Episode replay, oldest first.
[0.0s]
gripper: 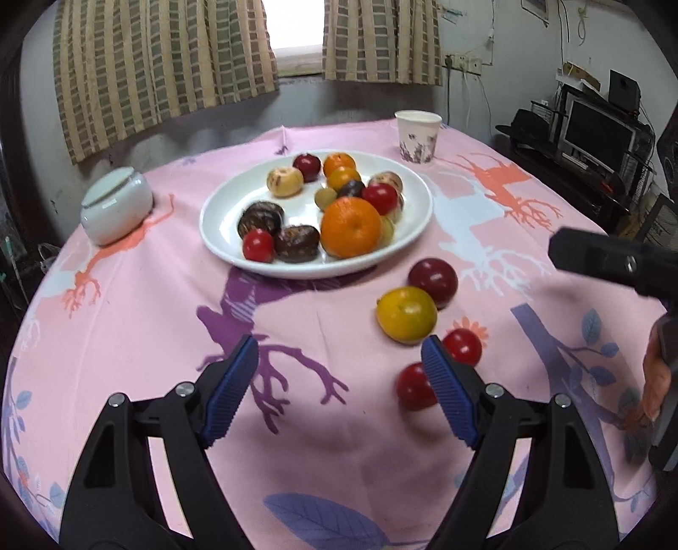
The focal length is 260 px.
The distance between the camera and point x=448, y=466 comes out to eleven centimetres.
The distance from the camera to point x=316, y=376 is sixteen centimetres.
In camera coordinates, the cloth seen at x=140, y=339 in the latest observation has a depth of eighteen centimetres.
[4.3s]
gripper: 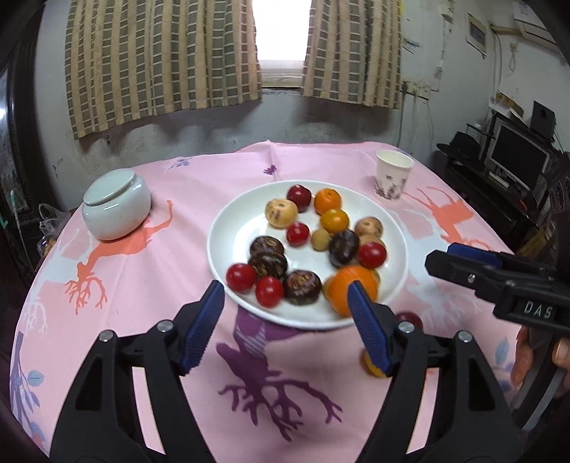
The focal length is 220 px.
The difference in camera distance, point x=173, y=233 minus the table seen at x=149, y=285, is eight centimetres.
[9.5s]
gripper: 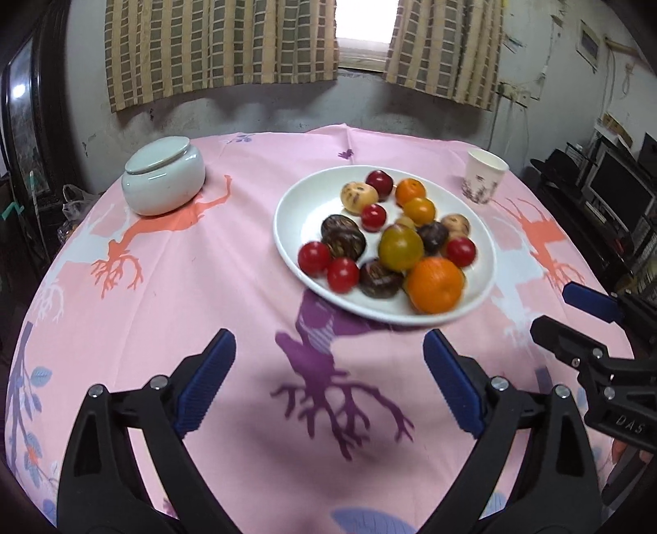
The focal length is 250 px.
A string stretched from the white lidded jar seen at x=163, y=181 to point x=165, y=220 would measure six centimetres.
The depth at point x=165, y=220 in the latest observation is thirty centimetres.
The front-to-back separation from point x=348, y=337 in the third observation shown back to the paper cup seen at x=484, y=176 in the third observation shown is eleven centimetres.
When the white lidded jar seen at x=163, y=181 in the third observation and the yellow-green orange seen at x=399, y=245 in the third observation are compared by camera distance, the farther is the white lidded jar.
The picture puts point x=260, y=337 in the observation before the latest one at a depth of twenty centimetres.
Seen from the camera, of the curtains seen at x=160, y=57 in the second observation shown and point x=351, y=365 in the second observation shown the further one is the curtains seen at x=160, y=57 in the second observation shown.
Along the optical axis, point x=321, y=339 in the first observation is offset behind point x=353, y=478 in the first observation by seven centimetres.
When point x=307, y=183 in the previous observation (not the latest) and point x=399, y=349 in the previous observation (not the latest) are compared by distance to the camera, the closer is point x=399, y=349 in the previous observation (not the latest).
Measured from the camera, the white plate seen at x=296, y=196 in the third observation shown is thirty centimetres away.
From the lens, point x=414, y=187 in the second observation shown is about forty-two centimetres away.
